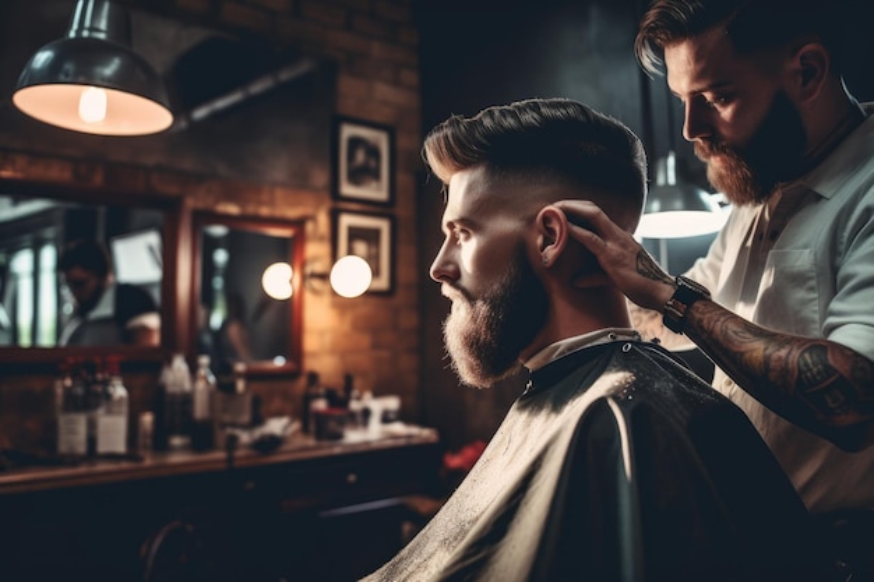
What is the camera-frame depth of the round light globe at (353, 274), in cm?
326.0
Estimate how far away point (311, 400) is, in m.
3.28
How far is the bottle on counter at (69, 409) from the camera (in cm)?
249.8
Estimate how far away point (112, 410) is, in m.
2.50
